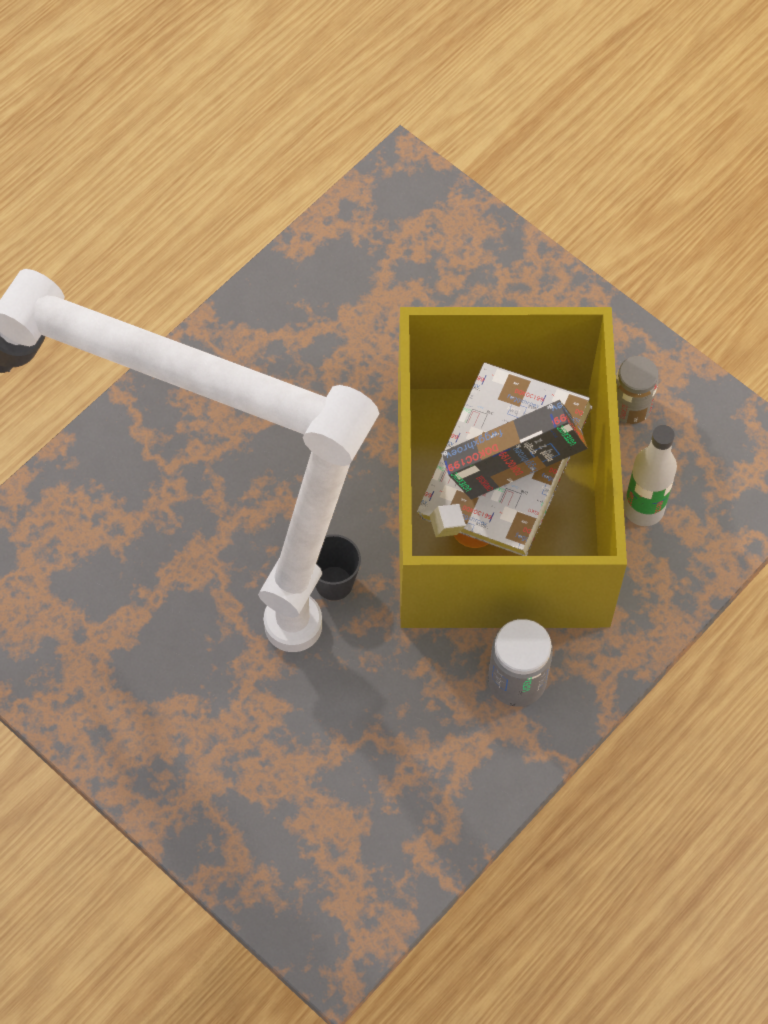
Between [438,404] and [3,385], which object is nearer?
[438,404]

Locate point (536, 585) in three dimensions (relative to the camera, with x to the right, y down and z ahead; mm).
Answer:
(208, 100, 2993)

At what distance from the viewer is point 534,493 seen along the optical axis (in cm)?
303.0

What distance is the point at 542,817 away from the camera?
3.968 metres

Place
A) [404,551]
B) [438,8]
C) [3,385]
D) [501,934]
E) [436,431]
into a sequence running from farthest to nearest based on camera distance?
[438,8], [3,385], [501,934], [436,431], [404,551]

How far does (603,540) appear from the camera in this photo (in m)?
3.102

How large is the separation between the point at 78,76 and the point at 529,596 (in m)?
2.128

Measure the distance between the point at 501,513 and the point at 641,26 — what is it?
2.048 metres

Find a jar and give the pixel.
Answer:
(636,389)

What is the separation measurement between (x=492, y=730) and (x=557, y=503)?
36.6 cm

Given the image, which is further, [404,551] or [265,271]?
[265,271]

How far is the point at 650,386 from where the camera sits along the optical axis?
125.17 inches

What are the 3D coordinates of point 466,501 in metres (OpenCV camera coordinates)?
(0.115, -0.015, 3.049)

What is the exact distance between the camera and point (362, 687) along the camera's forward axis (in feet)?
10.126

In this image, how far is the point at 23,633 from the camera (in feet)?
10.228

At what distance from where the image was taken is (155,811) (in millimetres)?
3005

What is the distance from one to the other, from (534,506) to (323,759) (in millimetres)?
457

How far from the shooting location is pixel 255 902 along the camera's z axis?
116.18 inches
